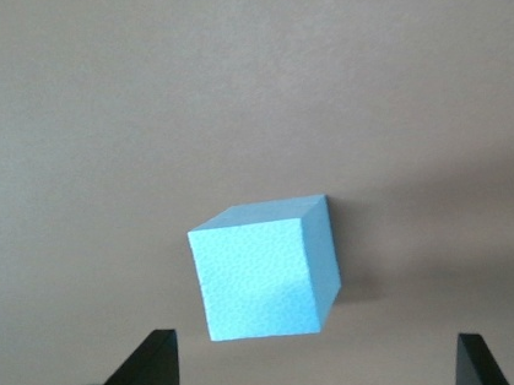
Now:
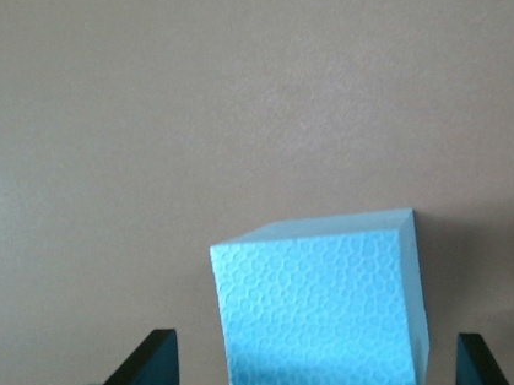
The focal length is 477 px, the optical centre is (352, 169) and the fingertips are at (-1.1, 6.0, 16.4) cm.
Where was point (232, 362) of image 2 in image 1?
[208, 310]
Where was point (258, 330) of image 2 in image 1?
[225, 290]
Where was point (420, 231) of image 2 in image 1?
[332, 208]
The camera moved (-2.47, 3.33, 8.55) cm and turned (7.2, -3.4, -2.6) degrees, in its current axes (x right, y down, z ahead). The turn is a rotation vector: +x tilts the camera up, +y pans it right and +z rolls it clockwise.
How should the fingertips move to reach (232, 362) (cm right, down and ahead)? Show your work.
Match in image 1: (208, 310)
Lens distortion: small
Without the rotation = (208, 310) rotated by (-7.2, 3.4, 2.6) degrees = (225, 369)
Parallax in x = 225 - 232 = -7 px, too small to triangulate
Depth ~ 14.5 cm
Right of the camera = (x - centre x) * depth / focal length = (232 - 352) * 14.5 / 477 = -3.6 cm
Down from the camera = (y - centre y) * depth / focal length = (362 - 169) * 14.5 / 477 = 5.9 cm
Offset = (right, down, depth) - fingertips = (-3.6, 5.9, 14.5) - (-1.1, 6.0, 16.4) = (-2.5, -0.1, -1.9) cm
Between the fingers? maybe
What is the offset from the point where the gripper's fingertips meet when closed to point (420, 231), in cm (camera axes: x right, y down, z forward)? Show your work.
Match in image 1: (332, 208)
Lens distortion: small
Without the rotation = (332, 208) rotated by (-7.2, 3.4, 2.6) degrees = (357, 269)
Parallax in x = 357 - 420 = -63 px
Pixels from centre = 357 - 352 = 5 px
Depth = (focal length * move right - pixels from centre * move ahead) / parallax = (477 * (-2.47) - 5 * 8.55) / (-63) = (-1178.19 - 42.75) / (-63) = -1220.94 / (-63) = 19.4 cm
Right of the camera = (x - centre x) * depth / focal length = (420 - 352) * 19.4 / 477 = 2.8 cm
Down from the camera = (y - centre y) * depth / focal length = (231 - 169) * 19.4 / 477 = 2.5 cm
Offset = (right, down, depth) - fingertips = (2.8, 2.5, 19.4) - (-1.1, 6.0, 16.4) = (3.9, -3.5, 3.0) cm
Between the fingers? no
